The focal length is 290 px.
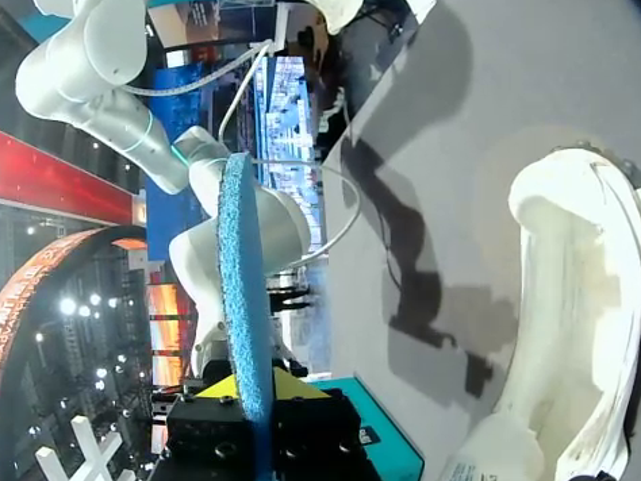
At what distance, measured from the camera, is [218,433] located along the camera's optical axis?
0.203 ft

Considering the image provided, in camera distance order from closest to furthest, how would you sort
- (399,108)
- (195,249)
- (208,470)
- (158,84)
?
1. (208,470)
2. (195,249)
3. (399,108)
4. (158,84)

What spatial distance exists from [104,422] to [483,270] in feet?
21.72

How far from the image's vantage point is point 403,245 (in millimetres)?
442

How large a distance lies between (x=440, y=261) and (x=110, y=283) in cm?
643.7

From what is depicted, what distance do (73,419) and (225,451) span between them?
5.69 meters

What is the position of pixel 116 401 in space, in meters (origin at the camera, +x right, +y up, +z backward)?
(-4.237, -3.427, -4.221)

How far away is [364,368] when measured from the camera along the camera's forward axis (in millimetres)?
612

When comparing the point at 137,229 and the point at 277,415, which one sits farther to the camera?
the point at 137,229

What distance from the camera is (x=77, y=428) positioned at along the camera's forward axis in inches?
103.10

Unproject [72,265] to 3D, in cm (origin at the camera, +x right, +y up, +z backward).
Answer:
(-410.5, -32.8, -344.8)

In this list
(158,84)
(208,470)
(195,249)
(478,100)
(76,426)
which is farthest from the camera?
(76,426)

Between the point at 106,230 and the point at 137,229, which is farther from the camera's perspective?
the point at 137,229

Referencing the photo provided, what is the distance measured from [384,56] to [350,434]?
2.27 m

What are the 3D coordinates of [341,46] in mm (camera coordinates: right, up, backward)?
(303, 2047, -2523)

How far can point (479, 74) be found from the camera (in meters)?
0.23

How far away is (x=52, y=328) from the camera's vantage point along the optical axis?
3000mm

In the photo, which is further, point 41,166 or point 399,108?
point 41,166

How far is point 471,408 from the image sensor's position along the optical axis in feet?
0.83

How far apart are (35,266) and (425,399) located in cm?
491.5

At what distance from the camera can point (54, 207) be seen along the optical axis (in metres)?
3.14

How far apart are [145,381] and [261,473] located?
7387mm

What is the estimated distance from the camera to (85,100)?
0.26 m
